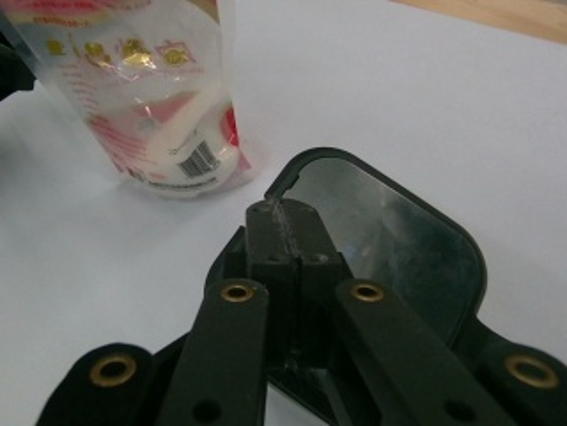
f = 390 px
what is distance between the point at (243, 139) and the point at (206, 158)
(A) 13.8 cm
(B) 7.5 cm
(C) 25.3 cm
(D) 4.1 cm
B
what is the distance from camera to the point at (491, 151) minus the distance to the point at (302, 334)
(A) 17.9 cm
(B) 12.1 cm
A
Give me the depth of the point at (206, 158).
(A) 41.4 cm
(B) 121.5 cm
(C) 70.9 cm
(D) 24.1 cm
D
